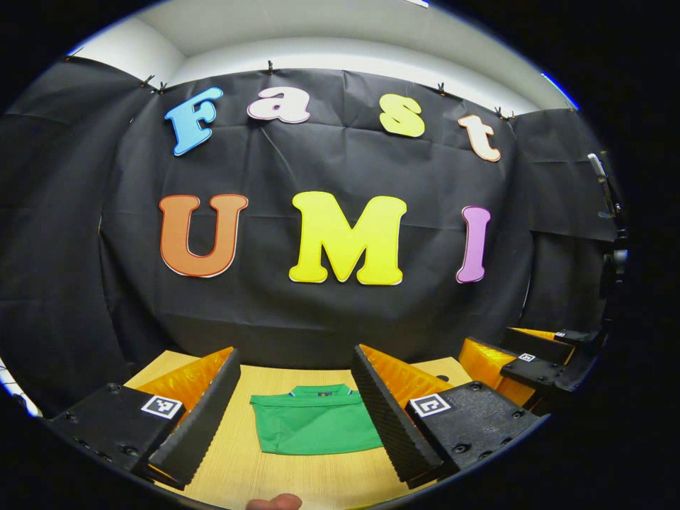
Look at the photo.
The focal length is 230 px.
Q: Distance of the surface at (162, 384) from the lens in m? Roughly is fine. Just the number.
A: 0.06
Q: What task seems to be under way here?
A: Folding a garment
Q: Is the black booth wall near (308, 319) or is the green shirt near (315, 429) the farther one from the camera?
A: black booth wall
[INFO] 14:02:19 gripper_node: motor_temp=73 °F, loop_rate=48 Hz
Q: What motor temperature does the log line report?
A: 73 °F
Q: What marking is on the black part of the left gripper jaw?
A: It has a square black-and-white tag marker on it.
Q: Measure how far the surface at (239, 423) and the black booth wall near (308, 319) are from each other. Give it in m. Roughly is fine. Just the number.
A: 0.37
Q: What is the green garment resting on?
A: A light wooden table
